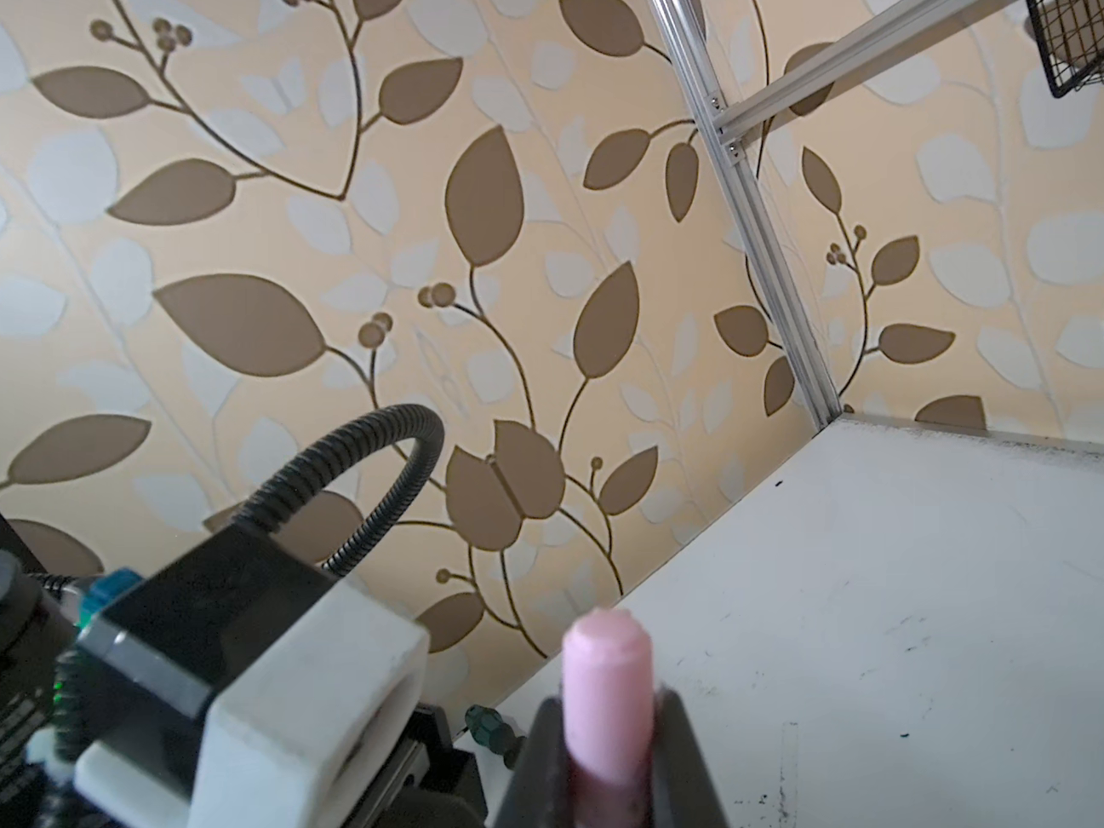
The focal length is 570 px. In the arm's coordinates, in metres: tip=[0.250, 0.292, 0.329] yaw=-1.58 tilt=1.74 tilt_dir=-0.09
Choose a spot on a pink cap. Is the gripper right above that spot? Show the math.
Pink cap: at (609, 677)
Spot straight below the gripper: (600, 729)
Error right in the picture ≈ 0.009 m
Error up in the picture ≈ -0.011 m (measured parallel to the ground, though from here the point appears above the landing spot)
Picture right, in the arm's axes = (cos(yaw), sin(yaw)) = (cos(-1.58), sin(-1.58)) = (-0.009, -1.000)
Picture up, in the arm's axes = (-sin(yaw), cos(yaw)) = (1.000, -0.009)
Move = error right × picture right + error up × picture up = 0.009 × (-0.009, -1.000) + (-0.011) × (1.000, -0.009) = (-0.011, -0.009) m
Target = tip + move = (0.250, 0.292) + (-0.011, -0.009) = (0.239, 0.283) m
Length of the move = √((-0.011)² + (-0.009)²) = 0.014 m
Lined up (within 0.02 m)? 0.014 < 0.02, so yes
